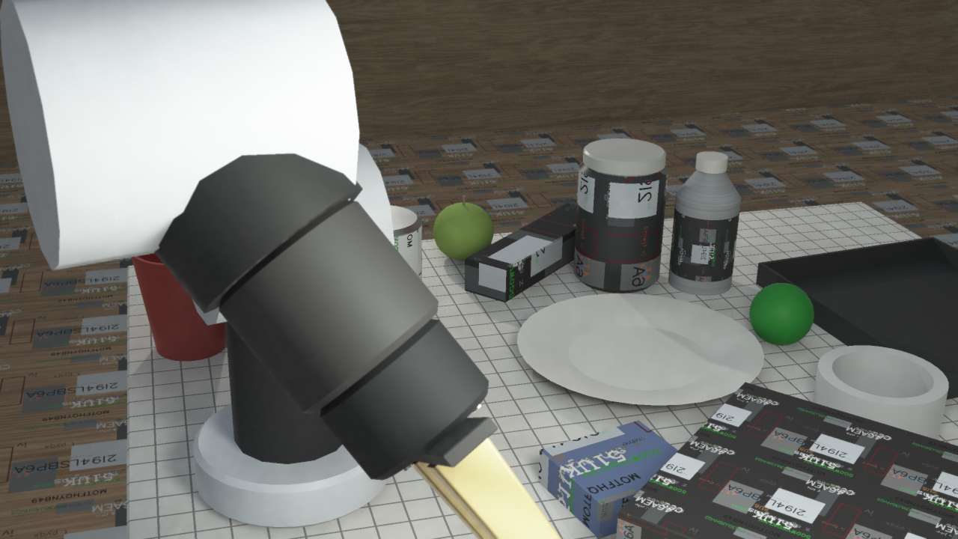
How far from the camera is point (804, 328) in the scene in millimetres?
1022

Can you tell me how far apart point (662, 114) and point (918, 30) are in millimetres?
1241

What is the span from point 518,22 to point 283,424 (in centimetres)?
386.1

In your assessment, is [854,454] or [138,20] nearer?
[138,20]

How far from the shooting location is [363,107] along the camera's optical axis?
4.43 meters

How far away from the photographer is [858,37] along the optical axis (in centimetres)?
496.5

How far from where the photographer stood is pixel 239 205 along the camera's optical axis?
0.43 metres

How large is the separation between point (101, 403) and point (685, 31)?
3.00 m

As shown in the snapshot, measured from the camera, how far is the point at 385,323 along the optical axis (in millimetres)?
445

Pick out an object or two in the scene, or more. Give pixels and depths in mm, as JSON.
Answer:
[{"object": "tray", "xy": [883, 297], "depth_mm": 1142}, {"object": "bottle", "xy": [705, 229], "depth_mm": 1119}]

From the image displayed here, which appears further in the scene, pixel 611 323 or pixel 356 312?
pixel 611 323

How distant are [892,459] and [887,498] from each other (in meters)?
0.05

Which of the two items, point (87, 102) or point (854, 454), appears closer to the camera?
point (87, 102)

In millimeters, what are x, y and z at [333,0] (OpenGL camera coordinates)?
(-535, 988, -4235)

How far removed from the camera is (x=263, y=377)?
768 millimetres

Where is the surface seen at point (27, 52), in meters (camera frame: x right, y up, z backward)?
(-0.160, 0.077, -0.409)

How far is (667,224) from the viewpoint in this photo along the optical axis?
132.8cm

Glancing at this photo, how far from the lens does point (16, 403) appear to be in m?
2.59
